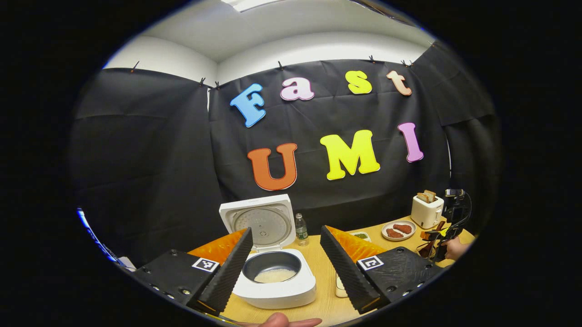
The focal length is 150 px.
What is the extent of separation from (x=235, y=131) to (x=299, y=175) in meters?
0.536

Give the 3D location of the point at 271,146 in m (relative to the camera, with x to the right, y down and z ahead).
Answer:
(-0.111, -0.123, 0.874)

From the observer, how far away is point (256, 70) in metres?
0.984

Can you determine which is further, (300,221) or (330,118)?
(330,118)

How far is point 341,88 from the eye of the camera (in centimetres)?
79.1

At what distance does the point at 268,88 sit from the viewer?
34.92 inches

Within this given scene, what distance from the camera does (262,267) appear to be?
395 millimetres

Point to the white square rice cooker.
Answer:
(276, 283)

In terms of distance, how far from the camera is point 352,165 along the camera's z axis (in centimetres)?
76.4

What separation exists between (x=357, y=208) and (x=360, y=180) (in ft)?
0.613

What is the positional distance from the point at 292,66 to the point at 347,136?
2.425ft

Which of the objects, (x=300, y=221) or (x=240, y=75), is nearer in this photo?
(x=300, y=221)

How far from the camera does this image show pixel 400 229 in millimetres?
485

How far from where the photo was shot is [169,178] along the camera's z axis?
0.568 meters

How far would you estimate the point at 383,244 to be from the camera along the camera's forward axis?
449 mm

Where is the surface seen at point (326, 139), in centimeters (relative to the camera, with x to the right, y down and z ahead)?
(21.3, -16.7, 80.7)

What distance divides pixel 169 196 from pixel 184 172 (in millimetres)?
185
